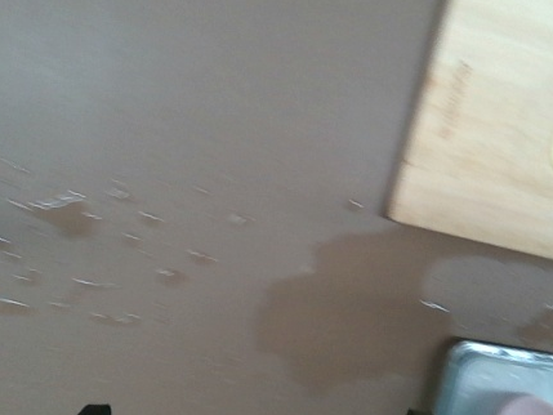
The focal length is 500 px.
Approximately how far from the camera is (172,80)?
455 mm

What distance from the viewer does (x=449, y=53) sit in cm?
45.9

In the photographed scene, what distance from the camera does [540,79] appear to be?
0.468m

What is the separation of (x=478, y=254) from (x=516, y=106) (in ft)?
0.480

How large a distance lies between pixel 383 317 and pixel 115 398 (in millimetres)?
283

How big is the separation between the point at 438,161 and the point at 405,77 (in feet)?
0.274

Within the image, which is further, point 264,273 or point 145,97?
point 264,273

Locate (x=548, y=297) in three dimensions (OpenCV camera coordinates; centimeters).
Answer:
(28.5, 9.4, 50.7)

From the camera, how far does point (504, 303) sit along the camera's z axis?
50.5 cm

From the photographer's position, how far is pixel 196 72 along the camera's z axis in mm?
455

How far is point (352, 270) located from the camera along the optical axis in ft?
1.605

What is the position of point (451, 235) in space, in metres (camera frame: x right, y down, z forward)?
(0.174, 0.028, 0.490)

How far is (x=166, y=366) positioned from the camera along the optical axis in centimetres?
49.1

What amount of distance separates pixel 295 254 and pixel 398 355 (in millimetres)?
154

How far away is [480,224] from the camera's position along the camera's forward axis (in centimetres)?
48.2

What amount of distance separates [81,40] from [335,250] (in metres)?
0.295

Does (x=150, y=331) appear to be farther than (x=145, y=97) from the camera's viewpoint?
Yes

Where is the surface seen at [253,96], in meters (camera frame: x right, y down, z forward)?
(-0.021, -0.100, 0.461)

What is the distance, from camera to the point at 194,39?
45.1 centimetres

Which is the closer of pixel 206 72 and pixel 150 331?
pixel 206 72

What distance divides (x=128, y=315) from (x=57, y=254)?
0.087 meters
